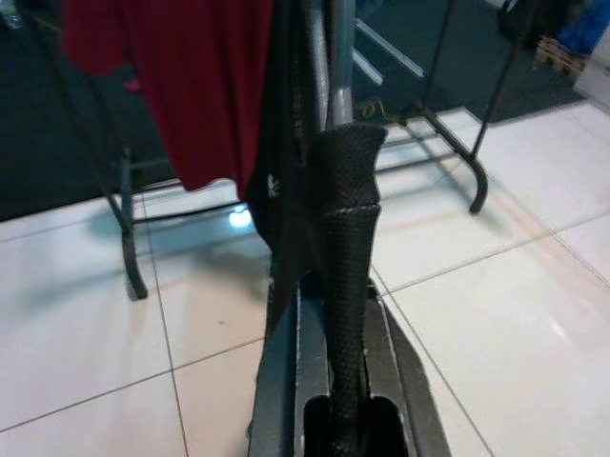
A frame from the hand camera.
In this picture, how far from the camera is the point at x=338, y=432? 2.8 inches
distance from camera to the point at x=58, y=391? 32.8 inches
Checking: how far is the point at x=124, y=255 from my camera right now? 37.2 inches
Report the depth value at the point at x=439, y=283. 41.6 inches
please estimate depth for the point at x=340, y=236 2.9 inches
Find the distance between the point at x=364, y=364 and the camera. 2.9 inches
